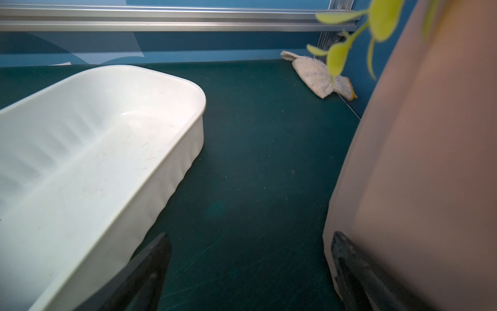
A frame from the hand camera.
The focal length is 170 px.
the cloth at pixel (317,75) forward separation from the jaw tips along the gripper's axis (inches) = 12.8
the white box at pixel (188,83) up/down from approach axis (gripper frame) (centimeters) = up by 5.7
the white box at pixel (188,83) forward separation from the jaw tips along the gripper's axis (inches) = 6.7
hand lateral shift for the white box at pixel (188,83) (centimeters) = left by 8.2
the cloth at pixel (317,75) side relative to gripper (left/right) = right
